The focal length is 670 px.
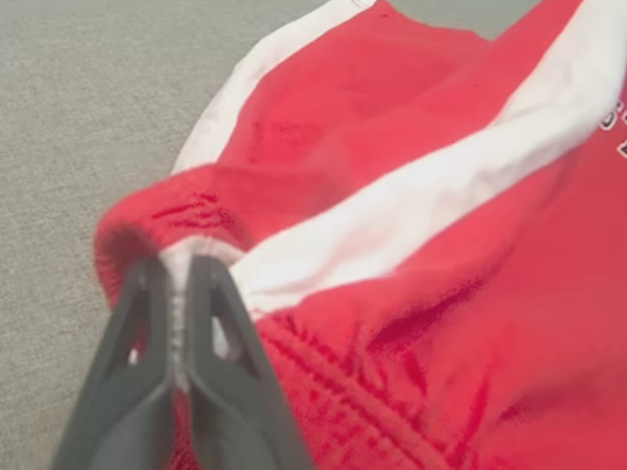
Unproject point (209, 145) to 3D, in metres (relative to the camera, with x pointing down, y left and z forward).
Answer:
(-0.033, 0.038, 0.245)

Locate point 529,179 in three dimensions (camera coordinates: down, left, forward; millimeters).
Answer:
(-14, -53, 182)

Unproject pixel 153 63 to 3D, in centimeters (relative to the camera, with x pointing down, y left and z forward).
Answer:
(-7.8, 7.2, 29.6)

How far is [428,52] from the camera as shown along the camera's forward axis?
1.047 ft

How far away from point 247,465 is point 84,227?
0.527ft

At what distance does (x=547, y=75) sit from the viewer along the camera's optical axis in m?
0.212

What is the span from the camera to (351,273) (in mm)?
135

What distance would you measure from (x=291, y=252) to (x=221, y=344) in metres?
0.039

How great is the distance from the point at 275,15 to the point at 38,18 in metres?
0.123

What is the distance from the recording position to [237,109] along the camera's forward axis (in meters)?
0.267

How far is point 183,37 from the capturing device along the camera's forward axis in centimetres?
32.1

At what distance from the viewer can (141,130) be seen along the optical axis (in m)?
0.257

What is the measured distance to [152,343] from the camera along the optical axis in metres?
0.085

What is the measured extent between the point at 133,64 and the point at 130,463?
0.254 metres

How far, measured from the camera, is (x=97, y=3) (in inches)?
13.54

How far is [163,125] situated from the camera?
0.860ft
